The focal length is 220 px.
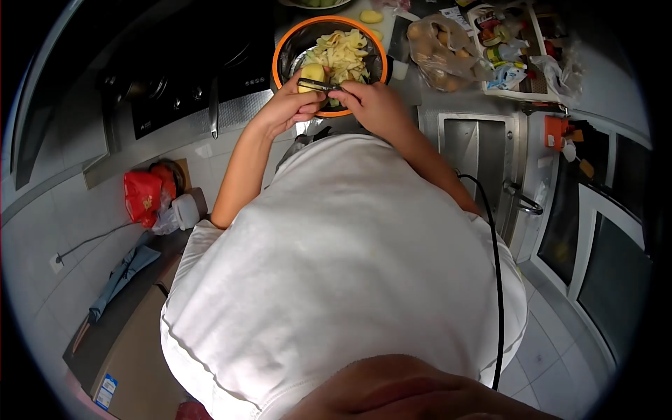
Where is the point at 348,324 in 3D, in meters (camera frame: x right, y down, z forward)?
(0.017, 0.101, 0.165)

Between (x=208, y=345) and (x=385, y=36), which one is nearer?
(x=208, y=345)

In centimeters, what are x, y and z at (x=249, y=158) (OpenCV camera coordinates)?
(-13.7, -8.2, 35.0)

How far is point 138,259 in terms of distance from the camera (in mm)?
911

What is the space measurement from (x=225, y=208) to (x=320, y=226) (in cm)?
22.3

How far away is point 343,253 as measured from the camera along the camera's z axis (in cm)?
22.3

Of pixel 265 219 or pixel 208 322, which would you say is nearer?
pixel 208 322

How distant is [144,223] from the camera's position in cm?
112.6

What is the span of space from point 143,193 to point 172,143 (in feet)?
1.470

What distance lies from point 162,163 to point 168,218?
1.382 ft

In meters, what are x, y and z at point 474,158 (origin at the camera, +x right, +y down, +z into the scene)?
(0.748, -0.245, 0.904)

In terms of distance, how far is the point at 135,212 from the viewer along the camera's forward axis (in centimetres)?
102.4

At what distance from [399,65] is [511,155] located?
65.7cm

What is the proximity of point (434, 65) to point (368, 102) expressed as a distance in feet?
1.382

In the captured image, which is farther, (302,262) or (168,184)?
(168,184)

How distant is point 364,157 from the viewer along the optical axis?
36.6cm

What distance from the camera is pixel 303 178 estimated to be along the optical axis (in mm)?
317

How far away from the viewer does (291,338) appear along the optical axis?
0.522 feet

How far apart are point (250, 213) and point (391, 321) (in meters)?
0.203

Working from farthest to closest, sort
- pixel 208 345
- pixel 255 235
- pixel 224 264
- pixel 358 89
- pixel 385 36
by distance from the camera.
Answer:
pixel 385 36 > pixel 358 89 > pixel 255 235 > pixel 224 264 > pixel 208 345

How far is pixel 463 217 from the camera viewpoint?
0.786 feet

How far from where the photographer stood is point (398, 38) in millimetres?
591

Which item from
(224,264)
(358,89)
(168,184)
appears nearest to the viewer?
(224,264)
